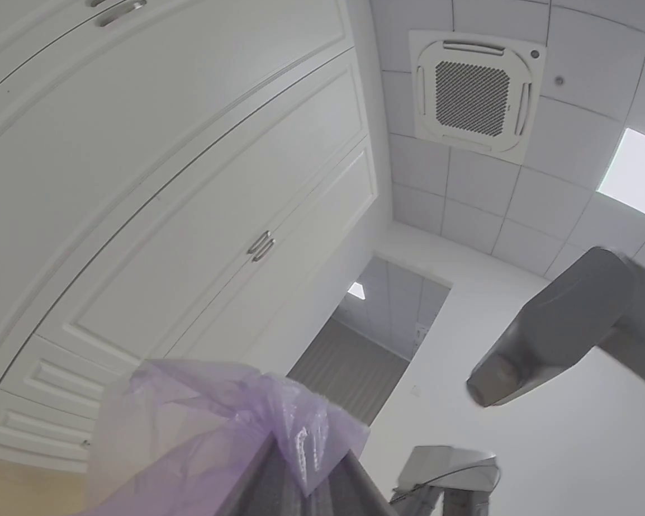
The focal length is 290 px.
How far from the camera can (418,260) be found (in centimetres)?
304.6

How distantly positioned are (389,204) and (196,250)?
2.698 metres

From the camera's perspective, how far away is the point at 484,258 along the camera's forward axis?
281.7 cm

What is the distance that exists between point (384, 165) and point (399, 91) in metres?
0.734

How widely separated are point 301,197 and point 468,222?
7.284ft

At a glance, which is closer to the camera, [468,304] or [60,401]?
[60,401]

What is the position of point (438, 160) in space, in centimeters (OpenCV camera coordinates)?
(101.0, -84.8, 238.9)

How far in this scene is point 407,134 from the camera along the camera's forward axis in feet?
7.836

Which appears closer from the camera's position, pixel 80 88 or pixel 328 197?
pixel 80 88

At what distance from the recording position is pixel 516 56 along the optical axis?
1.324 metres

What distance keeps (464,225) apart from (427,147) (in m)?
0.899

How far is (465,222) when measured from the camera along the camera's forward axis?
106.91 inches

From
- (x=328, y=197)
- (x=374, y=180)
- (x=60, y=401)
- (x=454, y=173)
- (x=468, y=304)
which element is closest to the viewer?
(x=60, y=401)

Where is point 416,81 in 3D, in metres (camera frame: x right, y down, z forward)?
(0.698, -1.294, 1.907)

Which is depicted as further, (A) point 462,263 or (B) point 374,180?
(A) point 462,263

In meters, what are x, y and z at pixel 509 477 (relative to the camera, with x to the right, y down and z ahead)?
(1.357, 1.522, 1.519)

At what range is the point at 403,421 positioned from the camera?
86.43 inches

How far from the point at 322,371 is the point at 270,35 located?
20.482 feet

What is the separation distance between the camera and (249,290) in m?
1.032

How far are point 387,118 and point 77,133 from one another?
2.419m

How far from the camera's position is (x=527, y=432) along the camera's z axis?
1.737 m

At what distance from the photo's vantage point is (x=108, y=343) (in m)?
0.635

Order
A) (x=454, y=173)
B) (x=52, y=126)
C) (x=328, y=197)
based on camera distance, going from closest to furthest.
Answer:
1. (x=52, y=126)
2. (x=328, y=197)
3. (x=454, y=173)
